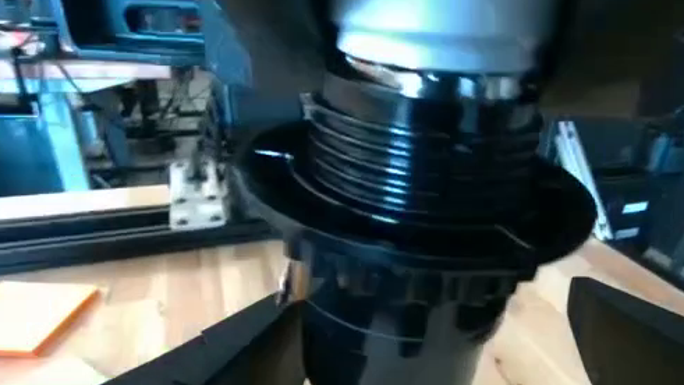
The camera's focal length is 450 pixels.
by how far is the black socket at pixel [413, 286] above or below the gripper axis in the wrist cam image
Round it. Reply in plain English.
2 cm up in the wrist view.
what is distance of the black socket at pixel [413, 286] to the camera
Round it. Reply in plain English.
It's 7 cm away.
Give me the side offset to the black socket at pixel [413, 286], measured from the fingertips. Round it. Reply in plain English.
About 1 cm left, I think.
